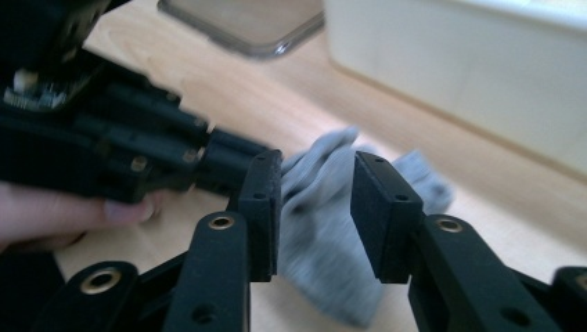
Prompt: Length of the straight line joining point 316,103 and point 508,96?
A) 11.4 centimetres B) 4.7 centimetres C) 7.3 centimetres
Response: A)

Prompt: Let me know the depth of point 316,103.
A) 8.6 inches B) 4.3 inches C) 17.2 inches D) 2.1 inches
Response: A)

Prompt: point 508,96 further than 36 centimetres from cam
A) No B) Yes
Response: A)

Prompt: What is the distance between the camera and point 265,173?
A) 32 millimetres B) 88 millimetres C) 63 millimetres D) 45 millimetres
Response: B)

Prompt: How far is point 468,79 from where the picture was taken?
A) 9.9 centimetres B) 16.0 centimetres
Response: B)

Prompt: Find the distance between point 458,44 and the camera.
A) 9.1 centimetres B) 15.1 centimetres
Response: B)

